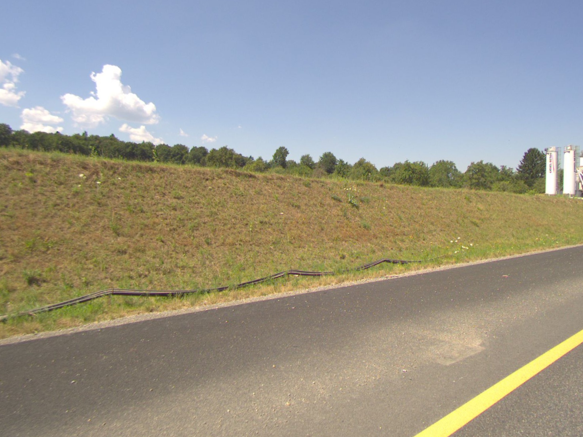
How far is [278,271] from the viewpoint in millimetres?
10456

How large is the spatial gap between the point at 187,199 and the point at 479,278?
27.8 ft

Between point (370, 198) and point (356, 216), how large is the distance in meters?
2.35

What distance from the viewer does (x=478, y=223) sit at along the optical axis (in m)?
21.5

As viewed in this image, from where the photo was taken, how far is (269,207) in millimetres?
13893

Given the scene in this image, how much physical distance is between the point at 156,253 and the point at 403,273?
6.13 m

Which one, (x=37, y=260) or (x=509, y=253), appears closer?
(x=37, y=260)

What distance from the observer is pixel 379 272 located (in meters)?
10.1

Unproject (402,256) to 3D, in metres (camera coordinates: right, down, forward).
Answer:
(3.80, 1.24, 13.46)

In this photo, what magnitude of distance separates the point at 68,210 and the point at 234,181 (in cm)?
570

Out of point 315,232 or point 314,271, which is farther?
point 315,232

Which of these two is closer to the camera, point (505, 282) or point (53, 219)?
point (505, 282)

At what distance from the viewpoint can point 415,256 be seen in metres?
14.3

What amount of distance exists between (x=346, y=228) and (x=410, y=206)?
6.16 m

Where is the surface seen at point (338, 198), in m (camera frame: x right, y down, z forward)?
(2.05, -0.84, 16.92)

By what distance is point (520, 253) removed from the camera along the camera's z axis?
1433 centimetres

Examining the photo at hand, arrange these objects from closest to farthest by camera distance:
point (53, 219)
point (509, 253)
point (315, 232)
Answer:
point (53, 219), point (315, 232), point (509, 253)

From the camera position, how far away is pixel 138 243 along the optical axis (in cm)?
989

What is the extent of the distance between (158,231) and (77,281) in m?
2.68

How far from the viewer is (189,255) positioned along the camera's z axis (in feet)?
33.6

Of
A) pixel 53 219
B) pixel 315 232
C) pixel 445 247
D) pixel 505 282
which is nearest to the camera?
pixel 505 282

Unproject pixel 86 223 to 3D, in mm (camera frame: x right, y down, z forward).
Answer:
(-5018, 106, 9890)

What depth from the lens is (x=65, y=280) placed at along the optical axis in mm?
8059
